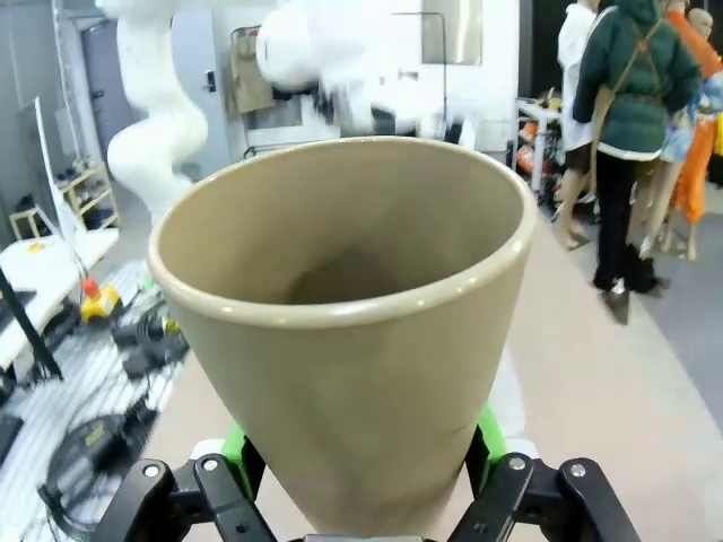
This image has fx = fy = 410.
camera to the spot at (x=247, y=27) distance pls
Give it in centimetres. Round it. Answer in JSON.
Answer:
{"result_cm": 321}
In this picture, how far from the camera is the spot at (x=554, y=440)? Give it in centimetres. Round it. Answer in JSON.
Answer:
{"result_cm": 37}
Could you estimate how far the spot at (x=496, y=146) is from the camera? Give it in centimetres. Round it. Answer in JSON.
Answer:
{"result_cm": 395}
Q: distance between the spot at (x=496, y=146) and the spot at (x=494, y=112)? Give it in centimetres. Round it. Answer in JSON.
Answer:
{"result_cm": 37}
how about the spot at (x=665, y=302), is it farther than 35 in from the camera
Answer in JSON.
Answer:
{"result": true}
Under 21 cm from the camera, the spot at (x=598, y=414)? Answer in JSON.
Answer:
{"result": false}
